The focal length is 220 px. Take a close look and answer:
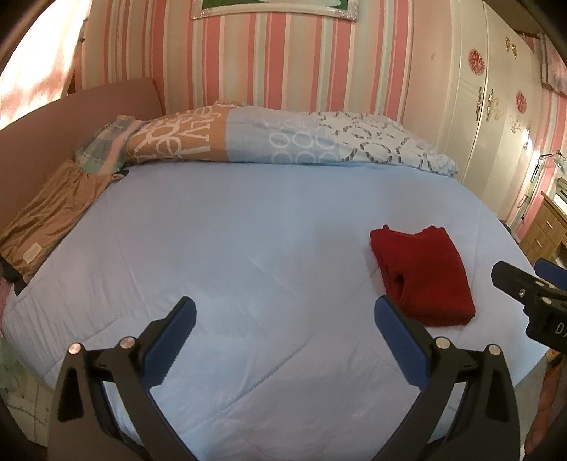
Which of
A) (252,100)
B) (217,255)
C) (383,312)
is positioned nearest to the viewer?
(383,312)

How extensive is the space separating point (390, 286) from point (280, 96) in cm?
170.8

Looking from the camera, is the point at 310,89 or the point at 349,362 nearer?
the point at 349,362

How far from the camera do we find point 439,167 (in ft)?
3.133

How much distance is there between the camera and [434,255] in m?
0.394

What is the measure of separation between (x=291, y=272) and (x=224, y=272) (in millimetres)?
142

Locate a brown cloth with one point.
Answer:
(50, 213)

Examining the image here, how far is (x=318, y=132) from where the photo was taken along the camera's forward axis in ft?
3.054

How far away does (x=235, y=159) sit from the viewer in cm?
90.5

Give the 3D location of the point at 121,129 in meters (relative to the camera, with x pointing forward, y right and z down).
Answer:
(0.931, -0.981, -0.621)

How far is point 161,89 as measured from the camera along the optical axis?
4.664 feet

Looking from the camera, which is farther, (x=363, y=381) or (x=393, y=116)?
(x=393, y=116)

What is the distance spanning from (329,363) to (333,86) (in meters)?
1.884

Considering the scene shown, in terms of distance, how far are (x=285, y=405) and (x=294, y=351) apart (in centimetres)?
9.3

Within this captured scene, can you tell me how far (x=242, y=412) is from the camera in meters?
0.233

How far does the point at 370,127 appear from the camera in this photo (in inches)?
42.37

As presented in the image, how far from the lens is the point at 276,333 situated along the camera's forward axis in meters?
0.342

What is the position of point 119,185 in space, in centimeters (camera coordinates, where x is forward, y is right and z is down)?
(74.9, -73.0, -21.0)
